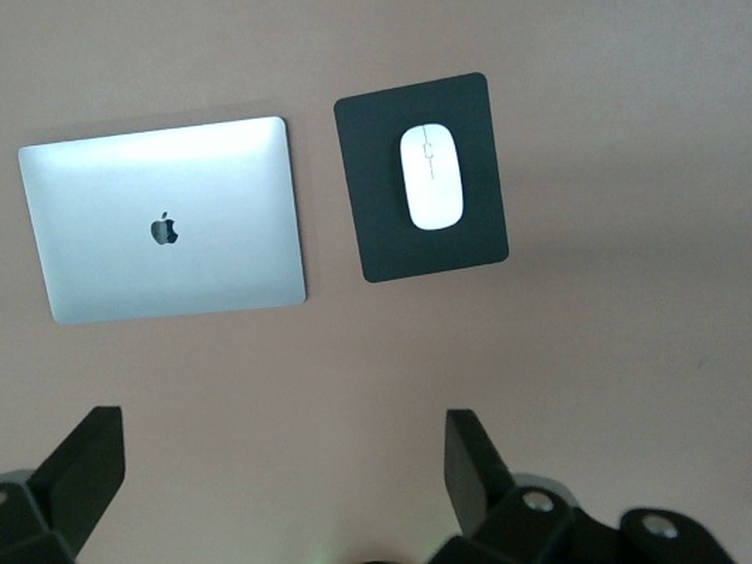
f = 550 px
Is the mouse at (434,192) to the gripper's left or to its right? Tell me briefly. With the gripper as reference, the mouse at (434,192) sits to the right.
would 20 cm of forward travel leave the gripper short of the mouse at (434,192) yes
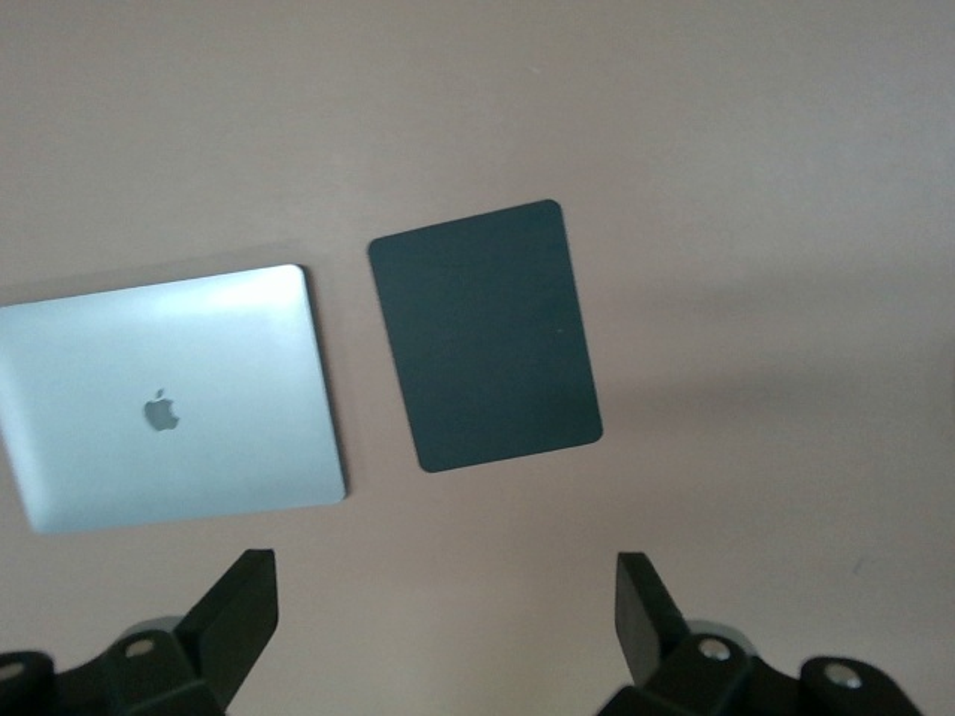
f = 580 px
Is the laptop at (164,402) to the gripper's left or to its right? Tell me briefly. With the gripper as reference, the laptop at (164,402) sits to the left.
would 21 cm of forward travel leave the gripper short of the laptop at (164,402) yes
